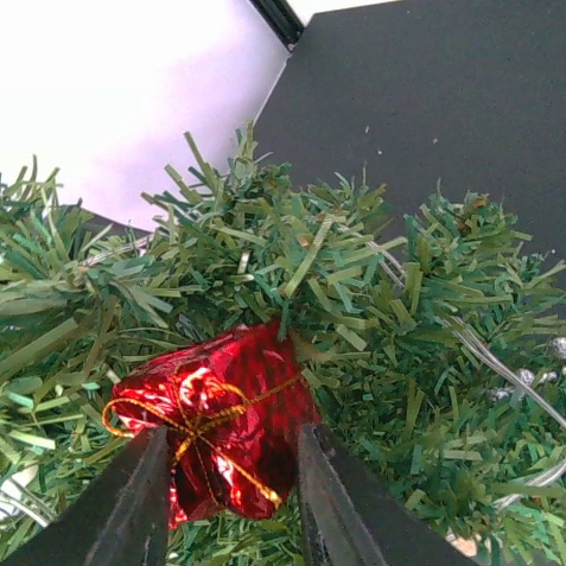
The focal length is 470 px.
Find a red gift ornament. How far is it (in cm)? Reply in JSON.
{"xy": [231, 398], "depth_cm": 10.0}
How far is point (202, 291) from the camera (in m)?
0.116
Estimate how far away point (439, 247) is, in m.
0.124
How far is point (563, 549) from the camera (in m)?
0.119
